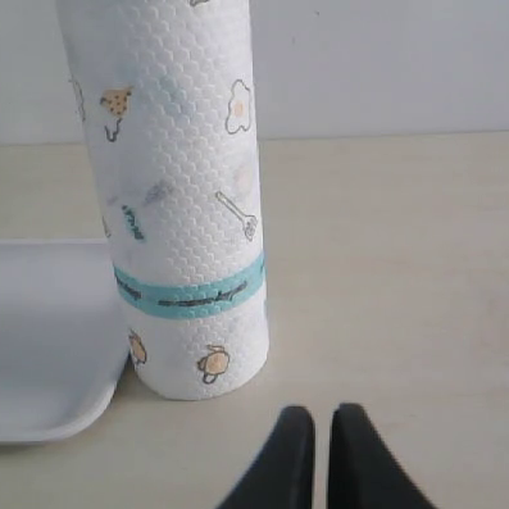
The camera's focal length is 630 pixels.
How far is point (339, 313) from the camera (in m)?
0.435
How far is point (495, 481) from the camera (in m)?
0.320
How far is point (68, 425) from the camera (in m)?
0.343
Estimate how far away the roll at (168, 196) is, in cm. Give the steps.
Real size ≈ 7.7 cm
Edge pixels: (102, 201), (259, 191)
Size in pixels = sqrt((259 - 102)^2 + (201 - 191)^2) = 157 px
Distance = focal length * real size / size in pixels = 630 * 7.7 / 157 = 30.9 cm
